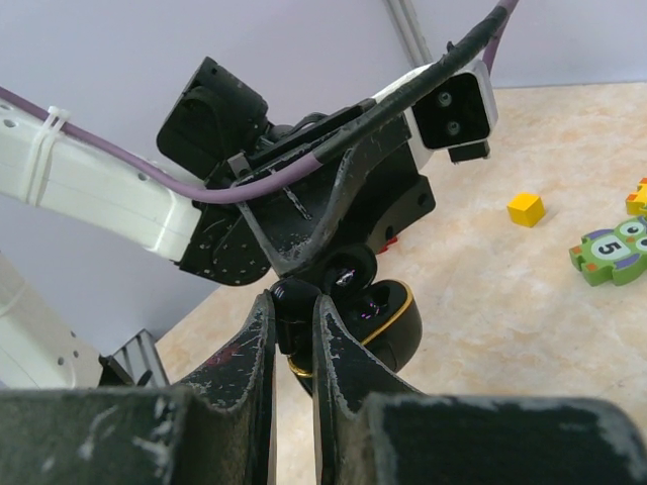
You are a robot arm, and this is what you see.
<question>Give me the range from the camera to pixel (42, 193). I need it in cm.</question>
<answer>About 28.5 cm</answer>
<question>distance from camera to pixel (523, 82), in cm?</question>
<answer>About 74.1 cm</answer>
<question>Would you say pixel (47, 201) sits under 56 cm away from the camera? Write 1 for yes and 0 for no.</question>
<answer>1</answer>
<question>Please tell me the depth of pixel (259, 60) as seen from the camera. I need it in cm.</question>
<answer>About 72.7 cm</answer>
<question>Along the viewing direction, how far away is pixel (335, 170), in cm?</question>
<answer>About 21.1 cm</answer>
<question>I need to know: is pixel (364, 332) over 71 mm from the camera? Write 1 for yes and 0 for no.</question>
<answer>1</answer>
